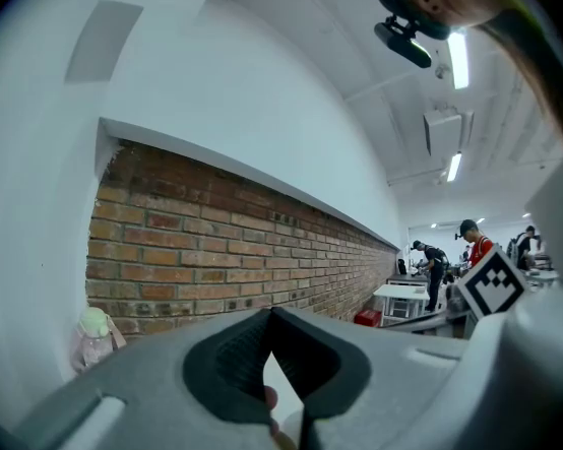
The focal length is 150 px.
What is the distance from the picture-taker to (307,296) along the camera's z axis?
2.837 feet

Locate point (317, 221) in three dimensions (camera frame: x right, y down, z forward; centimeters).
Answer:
(24.3, -2.2, 102.6)

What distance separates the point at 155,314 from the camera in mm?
351

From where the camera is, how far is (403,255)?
4.22m

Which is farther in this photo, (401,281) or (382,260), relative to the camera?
(401,281)

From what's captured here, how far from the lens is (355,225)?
130.7cm

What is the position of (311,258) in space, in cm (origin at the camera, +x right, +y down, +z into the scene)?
(18.7, 20.7, 93.2)

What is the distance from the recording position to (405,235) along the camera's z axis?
432.1 centimetres

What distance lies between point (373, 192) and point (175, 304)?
6.942 ft

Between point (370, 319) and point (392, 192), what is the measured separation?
3433 mm

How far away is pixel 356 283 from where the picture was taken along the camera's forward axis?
1.43 meters

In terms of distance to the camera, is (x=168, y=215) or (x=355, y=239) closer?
(x=168, y=215)

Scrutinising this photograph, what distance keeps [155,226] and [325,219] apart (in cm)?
100.5

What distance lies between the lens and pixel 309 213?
0.97m

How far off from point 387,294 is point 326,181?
1516 millimetres

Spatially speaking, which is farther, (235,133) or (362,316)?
(362,316)

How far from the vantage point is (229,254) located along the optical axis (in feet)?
1.87
